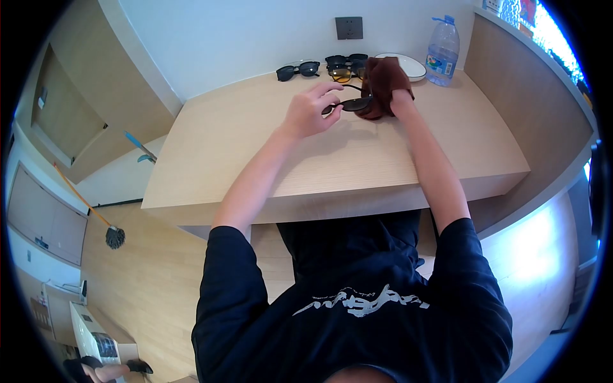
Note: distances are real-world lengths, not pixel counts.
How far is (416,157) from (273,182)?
0.906 ft

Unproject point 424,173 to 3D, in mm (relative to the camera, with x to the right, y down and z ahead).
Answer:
(216, -31, 307)

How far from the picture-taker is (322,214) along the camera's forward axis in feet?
1.502

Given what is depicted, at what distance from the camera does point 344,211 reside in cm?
44.9

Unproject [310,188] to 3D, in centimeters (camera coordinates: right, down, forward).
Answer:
(1.0, -0.3, 36.8)

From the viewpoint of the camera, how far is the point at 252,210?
356mm

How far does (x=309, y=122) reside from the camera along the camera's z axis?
0.325 m

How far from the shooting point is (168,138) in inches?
21.38

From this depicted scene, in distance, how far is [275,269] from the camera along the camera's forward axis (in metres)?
1.143

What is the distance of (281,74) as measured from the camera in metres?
0.537

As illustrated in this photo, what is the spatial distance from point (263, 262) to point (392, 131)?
105.3cm

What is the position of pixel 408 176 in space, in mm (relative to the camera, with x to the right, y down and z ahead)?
(200, -27, 343)

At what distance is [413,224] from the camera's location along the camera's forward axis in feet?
1.778

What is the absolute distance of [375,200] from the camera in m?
0.407
